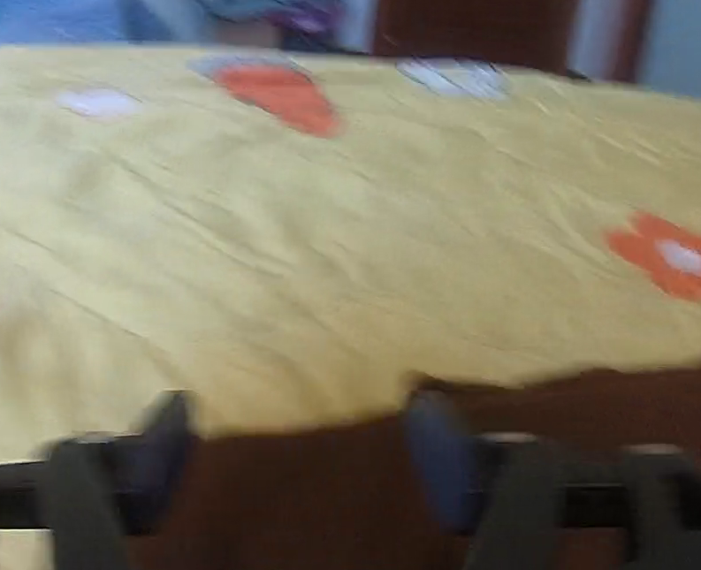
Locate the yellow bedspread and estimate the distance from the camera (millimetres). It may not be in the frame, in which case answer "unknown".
x=224, y=234, 338 mm
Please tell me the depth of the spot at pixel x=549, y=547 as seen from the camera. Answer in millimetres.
72 mm
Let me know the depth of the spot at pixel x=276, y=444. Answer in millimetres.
221 mm
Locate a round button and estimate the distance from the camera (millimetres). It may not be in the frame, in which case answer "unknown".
unknown
